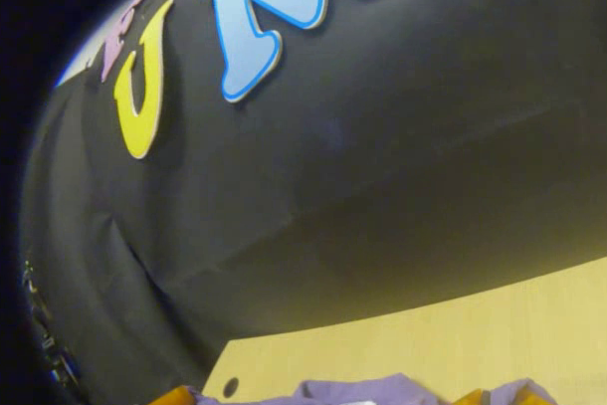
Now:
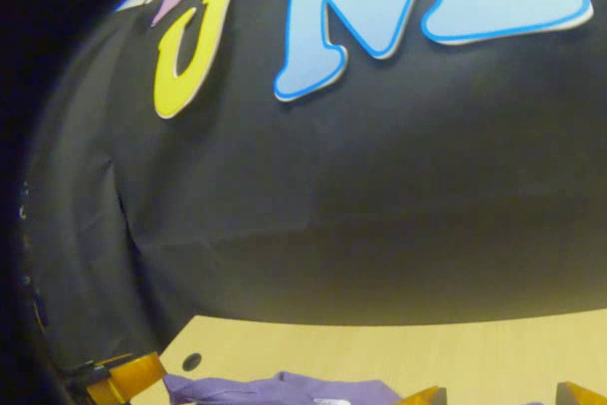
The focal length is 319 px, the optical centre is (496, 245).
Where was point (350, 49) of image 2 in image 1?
[281, 30]
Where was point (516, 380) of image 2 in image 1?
[559, 346]
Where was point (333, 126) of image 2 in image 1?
[288, 109]
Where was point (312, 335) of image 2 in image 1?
[337, 335]
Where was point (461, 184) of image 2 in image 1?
[437, 131]
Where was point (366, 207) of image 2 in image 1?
[345, 184]
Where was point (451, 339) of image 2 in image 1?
[478, 311]
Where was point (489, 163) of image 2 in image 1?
[461, 99]
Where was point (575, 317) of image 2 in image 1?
out of view
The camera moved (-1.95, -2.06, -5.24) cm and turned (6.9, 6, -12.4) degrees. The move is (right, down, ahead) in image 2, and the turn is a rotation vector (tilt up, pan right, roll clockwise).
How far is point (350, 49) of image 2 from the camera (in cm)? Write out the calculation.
Same point in image 1: (281, 30)
Lens distortion: too large to triangulate
Depth by eye ≈ 24.0 cm
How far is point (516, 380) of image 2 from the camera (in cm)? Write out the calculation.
Same point in image 1: (559, 346)
Lens distortion: too large to triangulate
Depth by eye ≈ 29.5 cm
